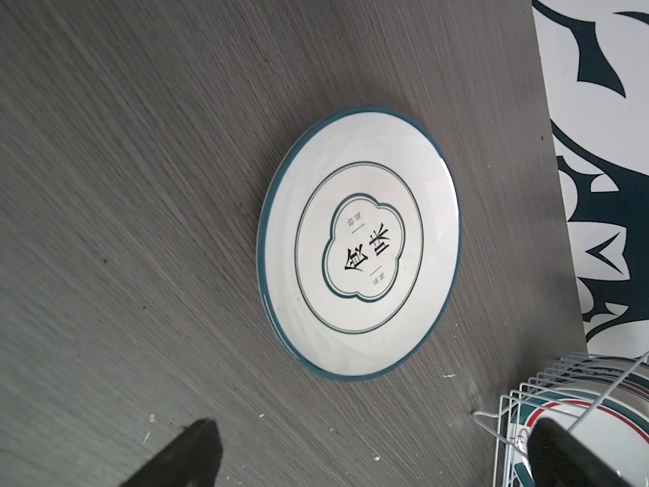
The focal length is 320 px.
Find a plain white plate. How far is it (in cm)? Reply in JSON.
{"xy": [360, 222], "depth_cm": 25.0}
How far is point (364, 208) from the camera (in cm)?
25.1
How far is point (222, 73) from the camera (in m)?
0.192
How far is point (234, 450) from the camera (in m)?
0.222
